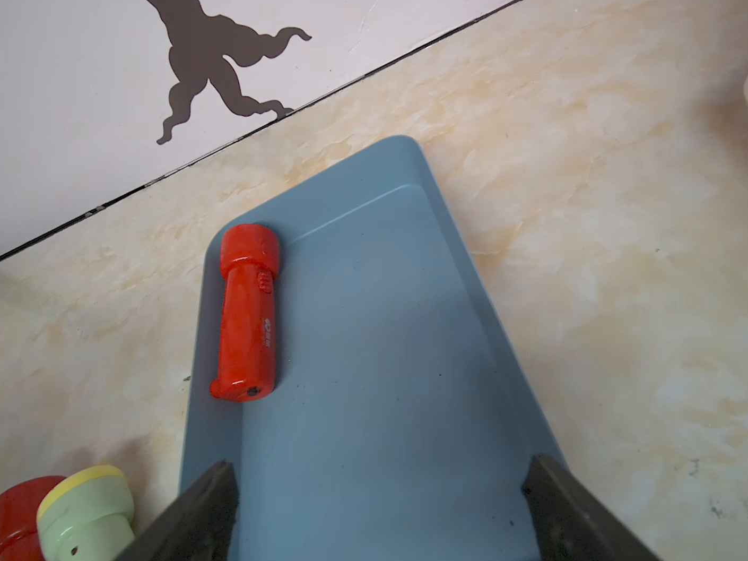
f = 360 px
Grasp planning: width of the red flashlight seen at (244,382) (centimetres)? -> My estimate is 3.6 centimetres.
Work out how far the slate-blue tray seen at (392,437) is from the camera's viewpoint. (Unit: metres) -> 0.200 metres from the camera.
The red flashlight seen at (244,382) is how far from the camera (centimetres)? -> Roughly 22.7 centimetres.
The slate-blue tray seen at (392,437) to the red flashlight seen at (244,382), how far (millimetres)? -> Roughly 100 millimetres in a straight line.
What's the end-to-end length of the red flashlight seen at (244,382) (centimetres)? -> Somewhere around 12.4 centimetres.
